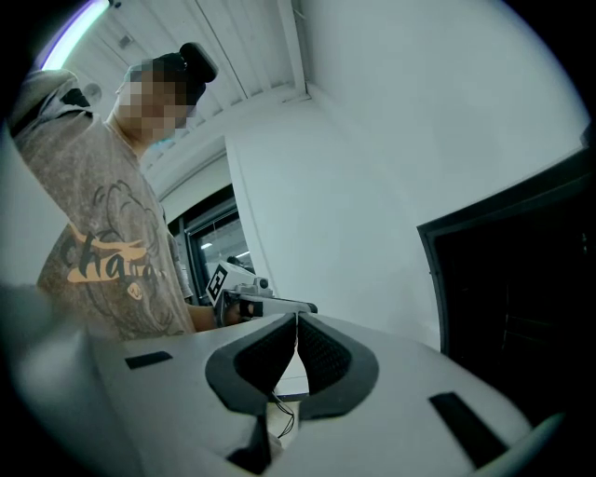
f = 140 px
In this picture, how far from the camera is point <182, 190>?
About 149 cm.
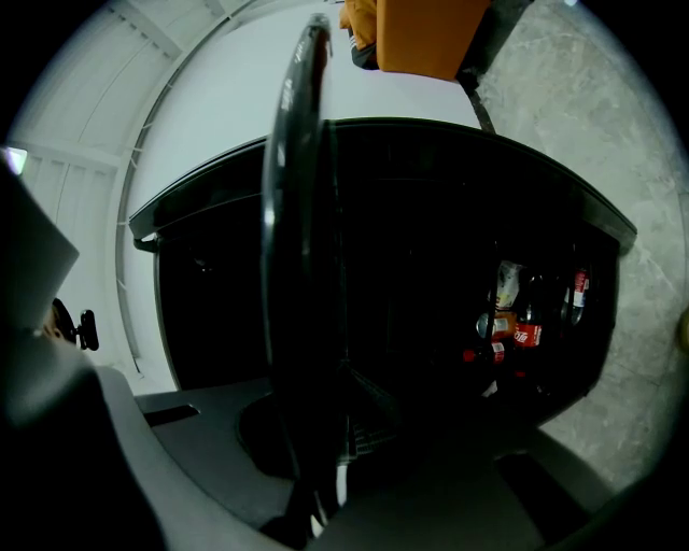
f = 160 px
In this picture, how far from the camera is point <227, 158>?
About 10 cm.
